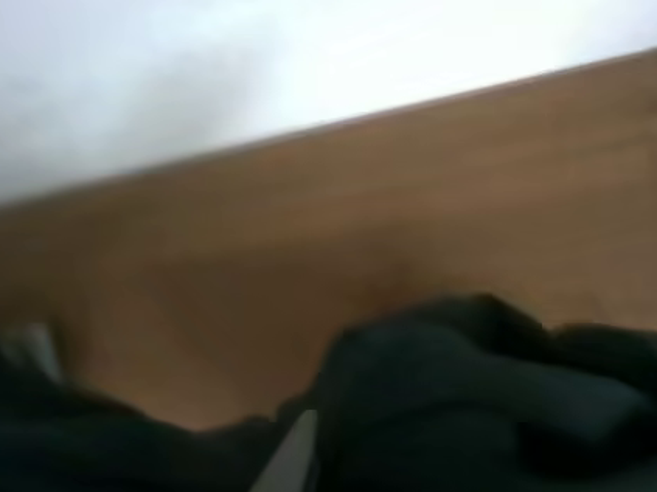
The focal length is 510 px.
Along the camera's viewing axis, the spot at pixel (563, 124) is 51.5 centimeters out.
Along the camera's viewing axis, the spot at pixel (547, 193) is 49.0 centimeters out.
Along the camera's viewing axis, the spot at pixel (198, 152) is 65.8 centimeters out.
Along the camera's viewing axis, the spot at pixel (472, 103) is 56.1 centimeters out.
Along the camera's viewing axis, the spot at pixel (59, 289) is 64.2 centimeters out.
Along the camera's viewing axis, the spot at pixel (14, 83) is 54.0 centimeters out.
